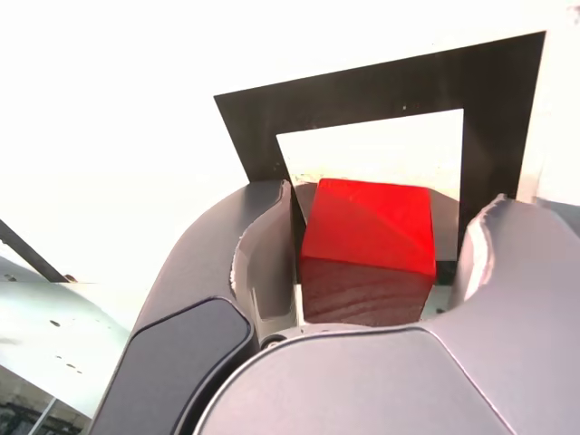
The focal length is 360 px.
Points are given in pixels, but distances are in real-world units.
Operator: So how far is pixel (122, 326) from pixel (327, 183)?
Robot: About 233 mm.
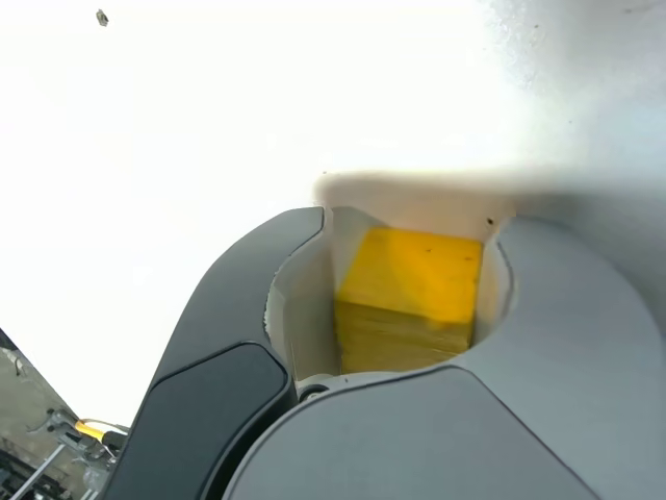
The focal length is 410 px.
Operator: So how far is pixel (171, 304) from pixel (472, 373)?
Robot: About 195 mm.
